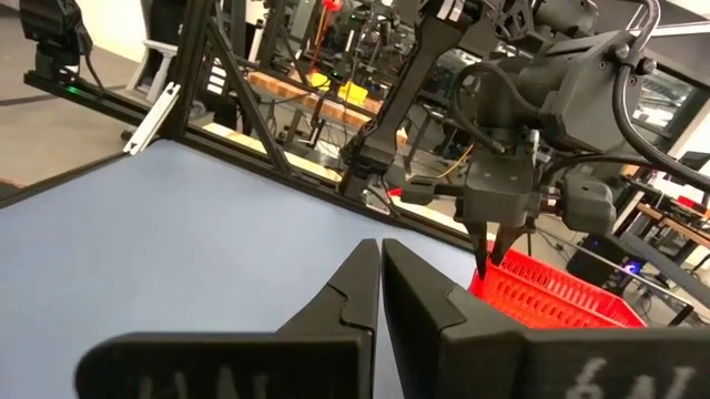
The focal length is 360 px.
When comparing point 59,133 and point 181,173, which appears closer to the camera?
point 181,173

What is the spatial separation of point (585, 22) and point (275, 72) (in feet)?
5.547

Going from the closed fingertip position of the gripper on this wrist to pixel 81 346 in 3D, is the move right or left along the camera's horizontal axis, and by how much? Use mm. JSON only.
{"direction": "left", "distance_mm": 233}

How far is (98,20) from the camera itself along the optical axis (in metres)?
3.276

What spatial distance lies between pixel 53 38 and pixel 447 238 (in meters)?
0.811

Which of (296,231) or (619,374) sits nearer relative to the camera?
(619,374)

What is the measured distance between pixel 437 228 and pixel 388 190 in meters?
0.130

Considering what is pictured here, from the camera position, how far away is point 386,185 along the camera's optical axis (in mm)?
728

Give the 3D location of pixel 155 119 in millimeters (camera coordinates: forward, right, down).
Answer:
(620, -339, -134)

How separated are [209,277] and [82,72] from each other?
661mm

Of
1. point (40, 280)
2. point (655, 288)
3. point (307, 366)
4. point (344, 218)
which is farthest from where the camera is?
point (655, 288)

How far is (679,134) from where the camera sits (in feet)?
13.050

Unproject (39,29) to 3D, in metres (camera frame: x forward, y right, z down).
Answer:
(0.629, -0.549, -0.294)

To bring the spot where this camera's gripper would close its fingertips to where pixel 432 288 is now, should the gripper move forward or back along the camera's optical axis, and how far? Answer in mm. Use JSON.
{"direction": "back", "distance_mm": 36}

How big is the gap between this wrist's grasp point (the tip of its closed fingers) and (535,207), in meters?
0.250

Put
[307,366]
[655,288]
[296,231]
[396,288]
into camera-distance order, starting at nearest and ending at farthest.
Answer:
[307,366] → [396,288] → [296,231] → [655,288]

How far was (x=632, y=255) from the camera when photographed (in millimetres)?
2731

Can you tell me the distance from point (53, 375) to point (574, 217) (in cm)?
42.9

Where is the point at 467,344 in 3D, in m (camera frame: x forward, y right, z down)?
(0.047, 0.015, 0.019)

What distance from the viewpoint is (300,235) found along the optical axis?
0.552 metres

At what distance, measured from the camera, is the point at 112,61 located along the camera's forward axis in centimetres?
313.7

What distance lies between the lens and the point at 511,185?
30.3 cm

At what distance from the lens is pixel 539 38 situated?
0.277 metres

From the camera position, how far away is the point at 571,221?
30.9 centimetres

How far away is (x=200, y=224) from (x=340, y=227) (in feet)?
0.738

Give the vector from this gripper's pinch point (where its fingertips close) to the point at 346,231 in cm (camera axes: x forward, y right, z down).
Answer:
(50.8, -2.2, 3.8)

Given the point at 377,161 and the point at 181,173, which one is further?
the point at 377,161
